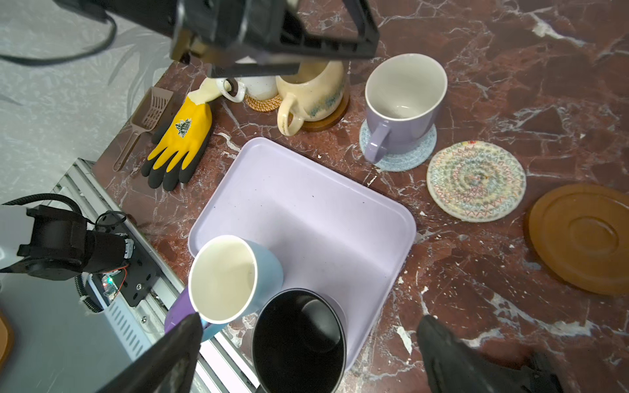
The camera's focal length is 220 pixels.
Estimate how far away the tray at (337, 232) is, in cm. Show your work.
Physical span ≈ 31.1 cm
Opposite edges: (217, 186), (387, 295)
Apparent span = √((387 − 217)² + (295 − 186)²) = 202 px
Distance from the camera = focal length × physical span / apparent span = 220 × 31.1 / 202 = 33.9 cm
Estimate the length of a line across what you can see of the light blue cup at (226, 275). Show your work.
Physical span ≈ 8.7 cm
Opposite edges: (207, 242), (248, 314)
Apparent span = √((248 − 207)² + (314 − 242)²) = 83 px
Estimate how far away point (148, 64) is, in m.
0.58
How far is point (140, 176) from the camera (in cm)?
47.4
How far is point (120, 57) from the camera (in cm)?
53.1
